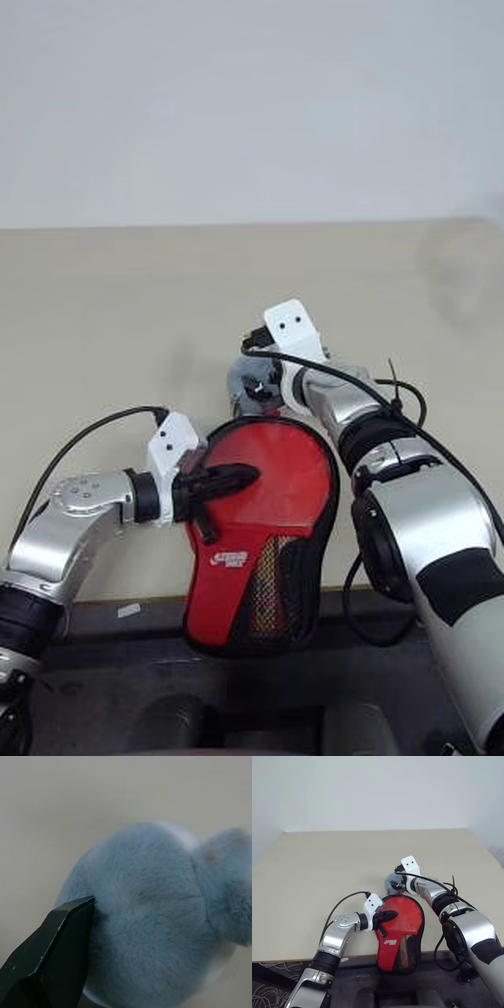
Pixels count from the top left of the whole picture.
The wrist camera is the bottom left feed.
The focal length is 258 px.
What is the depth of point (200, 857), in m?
0.09
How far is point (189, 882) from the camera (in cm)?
8.4
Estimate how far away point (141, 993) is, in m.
0.08
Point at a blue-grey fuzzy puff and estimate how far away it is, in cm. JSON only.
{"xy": [163, 915], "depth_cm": 8.3}
